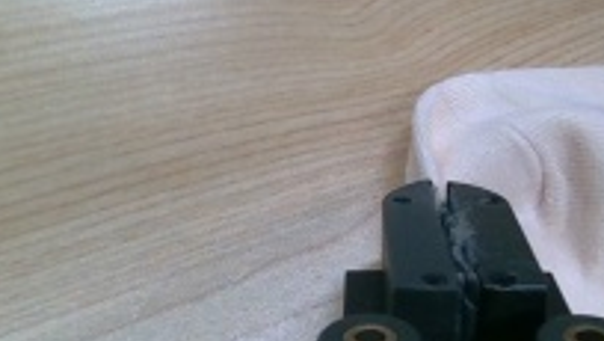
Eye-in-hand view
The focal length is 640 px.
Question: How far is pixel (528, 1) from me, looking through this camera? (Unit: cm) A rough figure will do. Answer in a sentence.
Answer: From the lens, pixel (528, 1) is about 15 centimetres away.

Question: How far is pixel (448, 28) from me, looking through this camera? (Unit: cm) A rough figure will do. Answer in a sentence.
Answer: From the lens, pixel (448, 28) is about 14 centimetres away.

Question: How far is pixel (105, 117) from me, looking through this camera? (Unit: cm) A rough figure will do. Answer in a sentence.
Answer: From the lens, pixel (105, 117) is about 12 centimetres away.

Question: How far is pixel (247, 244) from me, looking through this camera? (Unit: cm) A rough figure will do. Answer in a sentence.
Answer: From the lens, pixel (247, 244) is about 11 centimetres away.

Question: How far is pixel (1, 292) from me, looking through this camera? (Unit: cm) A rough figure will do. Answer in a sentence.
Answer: From the lens, pixel (1, 292) is about 10 centimetres away.

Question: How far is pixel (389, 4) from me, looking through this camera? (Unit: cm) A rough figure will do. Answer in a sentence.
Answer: From the lens, pixel (389, 4) is about 14 centimetres away.

